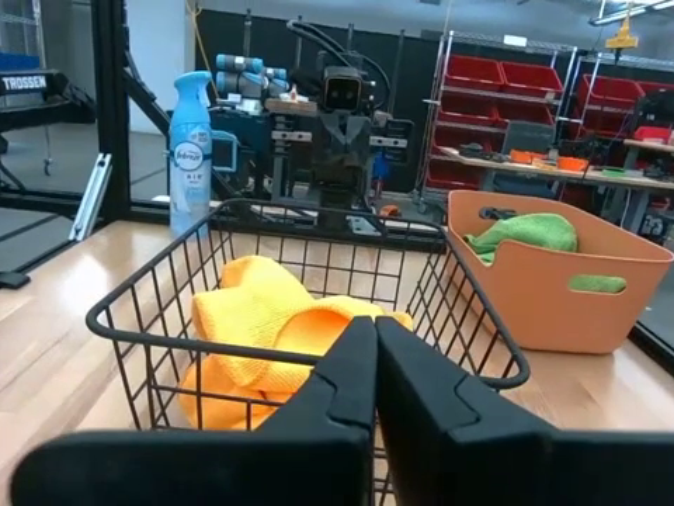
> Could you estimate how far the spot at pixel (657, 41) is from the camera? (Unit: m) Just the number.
3.77
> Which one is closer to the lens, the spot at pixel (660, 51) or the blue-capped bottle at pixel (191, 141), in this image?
blue-capped bottle at pixel (191, 141)
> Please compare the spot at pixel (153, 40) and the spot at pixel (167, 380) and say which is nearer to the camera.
spot at pixel (167, 380)
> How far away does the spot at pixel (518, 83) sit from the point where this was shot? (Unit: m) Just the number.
3.73
